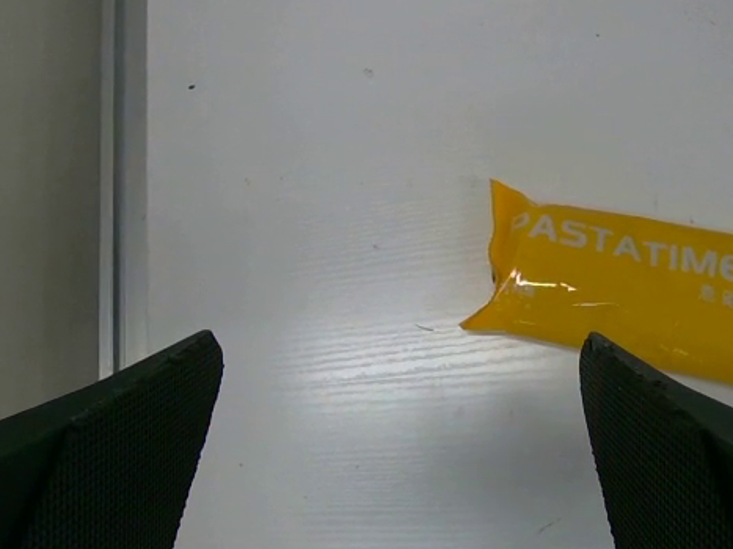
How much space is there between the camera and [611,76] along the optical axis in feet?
1.189

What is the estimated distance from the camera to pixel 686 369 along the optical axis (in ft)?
1.010

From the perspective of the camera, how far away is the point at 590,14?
1.221ft

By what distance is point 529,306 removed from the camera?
1.049 ft

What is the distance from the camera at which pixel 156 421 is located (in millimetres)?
120

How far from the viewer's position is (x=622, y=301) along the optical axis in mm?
309

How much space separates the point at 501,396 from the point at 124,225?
0.266 metres

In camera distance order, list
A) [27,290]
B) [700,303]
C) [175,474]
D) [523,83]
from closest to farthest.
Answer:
[175,474]
[700,303]
[523,83]
[27,290]

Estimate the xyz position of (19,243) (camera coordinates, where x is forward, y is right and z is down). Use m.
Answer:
(0.410, -0.220, -0.019)

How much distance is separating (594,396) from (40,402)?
1.239ft

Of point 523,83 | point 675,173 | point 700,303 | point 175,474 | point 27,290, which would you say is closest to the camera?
point 175,474

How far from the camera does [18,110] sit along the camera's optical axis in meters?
0.418

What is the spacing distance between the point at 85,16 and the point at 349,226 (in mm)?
265

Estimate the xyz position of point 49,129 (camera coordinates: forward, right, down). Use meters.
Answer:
(0.433, -0.213, -0.098)

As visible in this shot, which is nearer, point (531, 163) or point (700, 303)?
point (700, 303)

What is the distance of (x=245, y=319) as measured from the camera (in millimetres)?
383

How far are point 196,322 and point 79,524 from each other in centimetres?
30.1

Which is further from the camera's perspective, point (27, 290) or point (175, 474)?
point (27, 290)

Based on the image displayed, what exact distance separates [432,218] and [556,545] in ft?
0.641

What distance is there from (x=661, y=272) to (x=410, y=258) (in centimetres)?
14.1

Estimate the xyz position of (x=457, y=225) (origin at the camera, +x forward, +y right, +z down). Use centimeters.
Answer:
(36.6, 5.5, -2.9)

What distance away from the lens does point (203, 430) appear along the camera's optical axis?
0.145m
